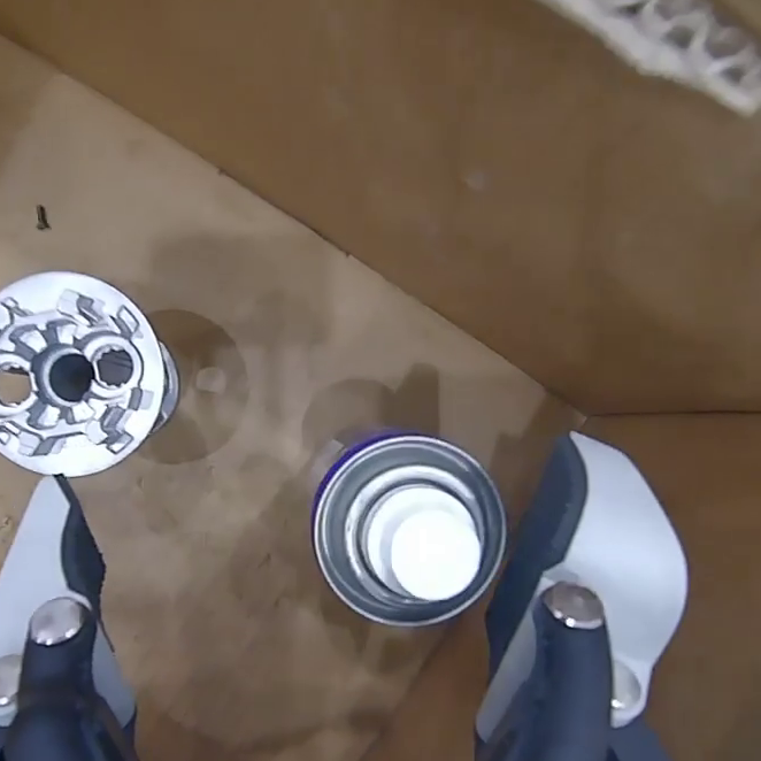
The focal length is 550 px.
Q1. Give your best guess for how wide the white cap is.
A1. 2.4 cm

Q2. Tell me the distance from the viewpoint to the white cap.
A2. 10.8 cm

